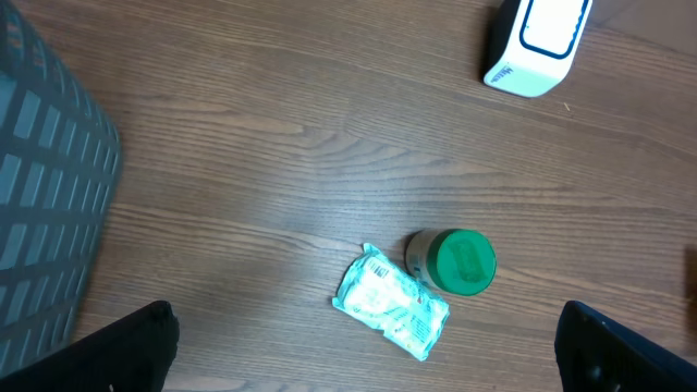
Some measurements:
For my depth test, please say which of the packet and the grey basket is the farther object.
The packet
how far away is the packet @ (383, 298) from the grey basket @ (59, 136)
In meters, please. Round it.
Roughly 0.31m
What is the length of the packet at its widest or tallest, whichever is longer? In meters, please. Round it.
Roughly 0.12m
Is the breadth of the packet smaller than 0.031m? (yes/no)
No
